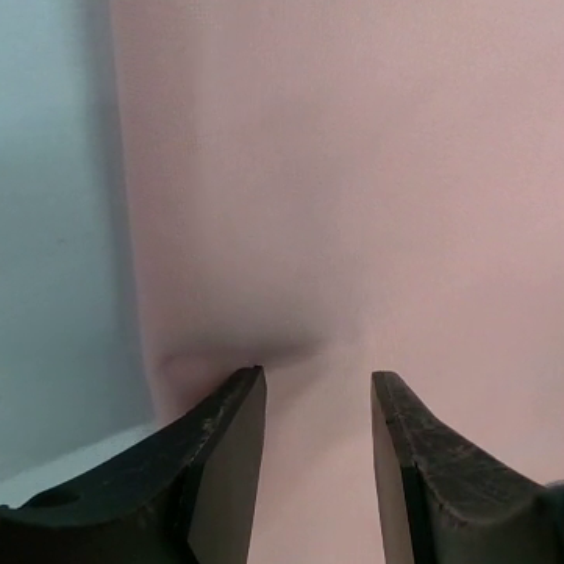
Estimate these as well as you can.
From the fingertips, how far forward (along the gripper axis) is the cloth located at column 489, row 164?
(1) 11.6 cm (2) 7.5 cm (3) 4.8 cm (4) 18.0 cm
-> 3
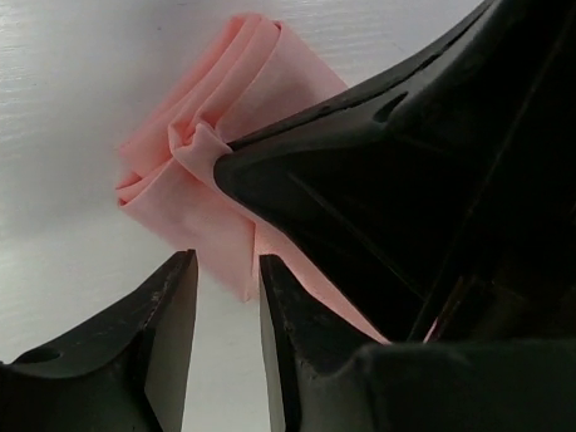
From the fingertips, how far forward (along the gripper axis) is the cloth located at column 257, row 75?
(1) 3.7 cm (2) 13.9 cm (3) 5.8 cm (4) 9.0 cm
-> 3
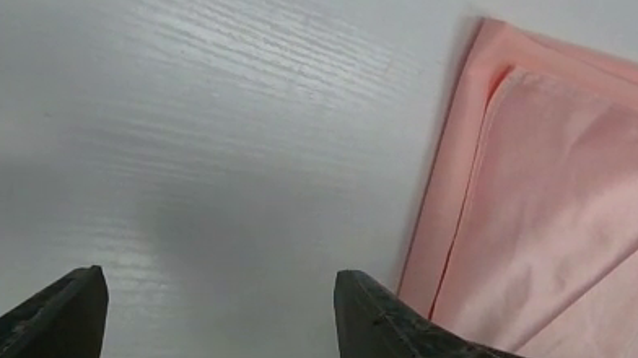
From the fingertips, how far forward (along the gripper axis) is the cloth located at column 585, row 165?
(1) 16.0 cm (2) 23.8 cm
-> 1
